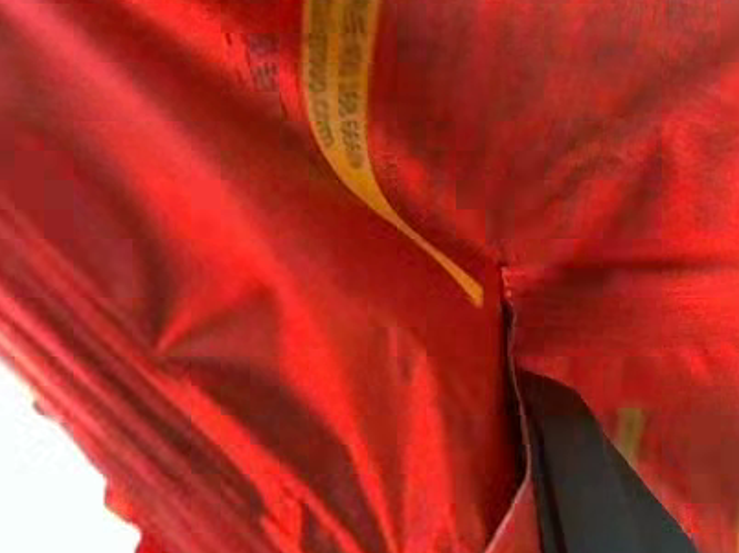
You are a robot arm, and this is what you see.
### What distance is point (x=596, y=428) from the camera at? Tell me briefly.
It's about 0.077 m away.

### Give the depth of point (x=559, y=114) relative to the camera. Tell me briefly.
About 0.090 m from the camera.

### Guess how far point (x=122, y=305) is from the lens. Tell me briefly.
Approximately 0.072 m.

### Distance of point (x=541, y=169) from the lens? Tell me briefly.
0.094 m or so.

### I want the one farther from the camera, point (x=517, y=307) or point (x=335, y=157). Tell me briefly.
Point (x=517, y=307) is further.

